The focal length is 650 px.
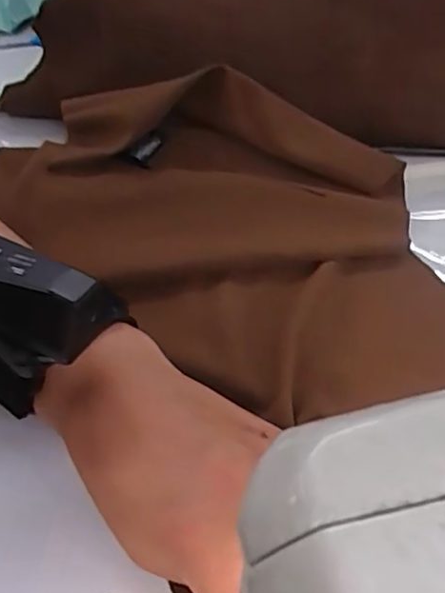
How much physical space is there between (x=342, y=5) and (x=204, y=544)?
35.9cm

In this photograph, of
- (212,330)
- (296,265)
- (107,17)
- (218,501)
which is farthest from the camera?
(107,17)

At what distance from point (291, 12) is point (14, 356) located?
31.9cm

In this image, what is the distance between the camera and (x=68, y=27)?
454 mm

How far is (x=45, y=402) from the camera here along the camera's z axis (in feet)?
0.93

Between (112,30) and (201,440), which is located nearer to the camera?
(201,440)

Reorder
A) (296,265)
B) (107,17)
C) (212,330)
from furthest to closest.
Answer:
(107,17) > (296,265) > (212,330)

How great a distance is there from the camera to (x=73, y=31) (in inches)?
18.00

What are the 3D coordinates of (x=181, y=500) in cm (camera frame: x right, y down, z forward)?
(-1.5, 7.5, 23.3)

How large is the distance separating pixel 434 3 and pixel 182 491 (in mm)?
365

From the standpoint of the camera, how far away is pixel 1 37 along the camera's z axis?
541 mm

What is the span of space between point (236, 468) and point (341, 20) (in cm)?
32.6

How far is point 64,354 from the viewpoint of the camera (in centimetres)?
25.8

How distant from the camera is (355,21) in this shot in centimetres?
43.9

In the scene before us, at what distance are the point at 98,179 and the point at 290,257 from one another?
0.13m

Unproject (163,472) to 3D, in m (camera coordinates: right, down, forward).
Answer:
(-0.022, 0.066, 0.240)

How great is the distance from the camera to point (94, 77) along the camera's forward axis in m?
0.48

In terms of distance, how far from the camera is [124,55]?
0.47m

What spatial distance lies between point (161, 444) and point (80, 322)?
57mm

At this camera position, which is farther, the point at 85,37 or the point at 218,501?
the point at 85,37

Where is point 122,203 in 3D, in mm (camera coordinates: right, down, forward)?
(-63, -58, 411)

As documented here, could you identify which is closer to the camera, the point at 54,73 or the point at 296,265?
the point at 296,265

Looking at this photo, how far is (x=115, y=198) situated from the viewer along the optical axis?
412mm
